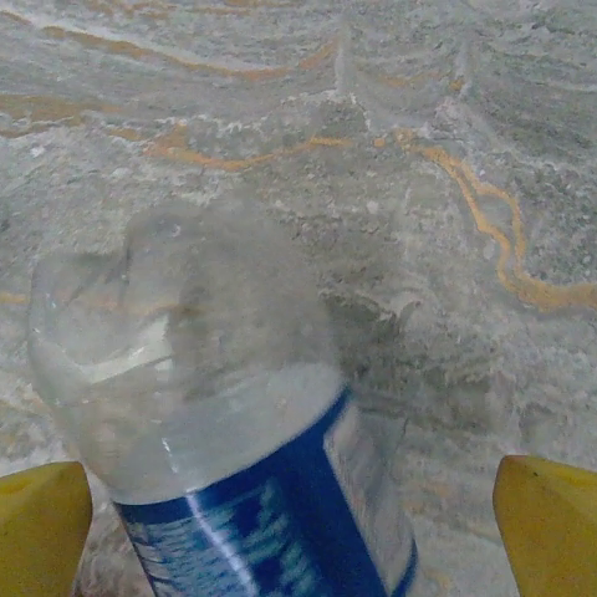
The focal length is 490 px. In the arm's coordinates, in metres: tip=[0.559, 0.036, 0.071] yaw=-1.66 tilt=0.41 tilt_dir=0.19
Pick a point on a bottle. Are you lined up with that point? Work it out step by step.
Bottle: at (224, 442)
Where the gripper would land: (293, 482)
Gap right in the picture: about -0.011 m
Gap up in the picture: about 0.010 m
Picture right, in the arm's axes = (cos(yaw), sin(yaw)) = (cos(-1.66), sin(-1.66)) = (-0.089, -0.996)
Picture up, in the arm's axes = (-sin(yaw), cos(yaw)) = (0.996, -0.089)
Move = gap right * picture right + gap up * picture up = -0.011 * (-0.089, -0.996) + 0.010 * (0.996, -0.089) = (0.011, 0.010) m
Goal = tip + move = (0.559, 0.036) + (0.011, 0.010) = (0.570, 0.046) m
Length of the move = sqrt(0.011^2 + 0.010^2) = 0.015 m
Lined up (within 0.02 m)? 0.015 < 0.02, so yes
